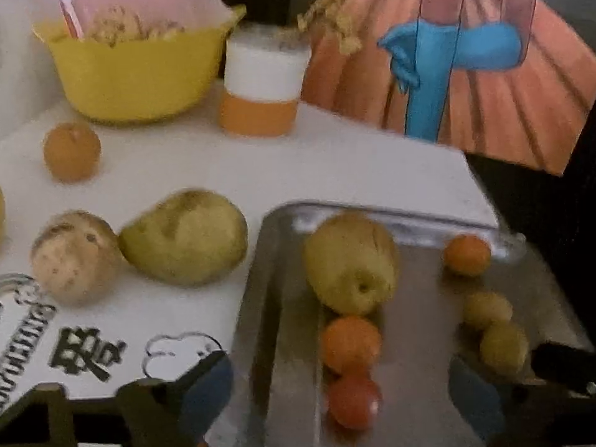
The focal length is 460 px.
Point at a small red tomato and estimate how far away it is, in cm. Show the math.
Position in the image: (355, 396)
Opposite edges: (329, 387), (378, 412)
Span in the image = sqrt((378 - 329)^2 + (412 - 387)^2) = 55 px
True span ≈ 2.4 cm
Distance from the camera = focal length * true span / span in the image = 460 * 2.4 / 55 = 20.1 cm
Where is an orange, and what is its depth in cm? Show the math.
Position in the image: (349, 342)
Opposite edges: (320, 345), (380, 345)
Span in the image = 380 - 320 = 60 px
True span ≈ 2.9 cm
Distance from the camera = focal length * true span / span in the image = 460 * 2.9 / 60 = 22.2 cm
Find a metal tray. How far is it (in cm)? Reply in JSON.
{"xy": [273, 435], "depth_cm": 18.6}
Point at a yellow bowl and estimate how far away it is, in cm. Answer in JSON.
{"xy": [137, 80], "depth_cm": 36.0}
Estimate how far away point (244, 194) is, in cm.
35.2
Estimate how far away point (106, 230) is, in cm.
22.3
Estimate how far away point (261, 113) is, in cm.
41.9
